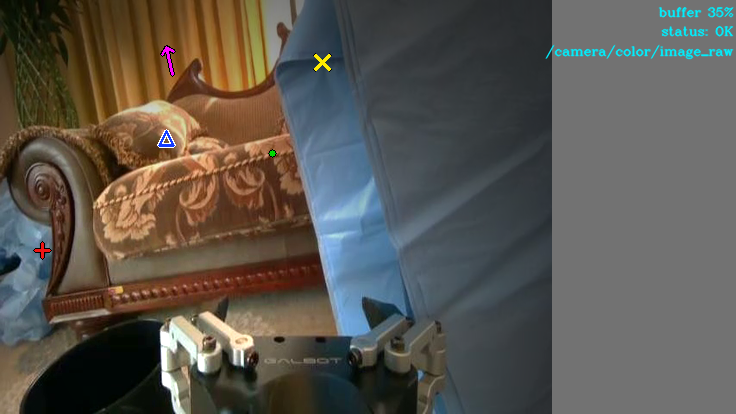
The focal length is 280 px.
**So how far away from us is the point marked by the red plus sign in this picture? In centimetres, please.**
125.9

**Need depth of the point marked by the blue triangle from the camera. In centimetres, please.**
115.1

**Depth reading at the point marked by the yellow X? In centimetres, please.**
22.1

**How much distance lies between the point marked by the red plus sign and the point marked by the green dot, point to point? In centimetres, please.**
114.3

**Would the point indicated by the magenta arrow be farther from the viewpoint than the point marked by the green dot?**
yes

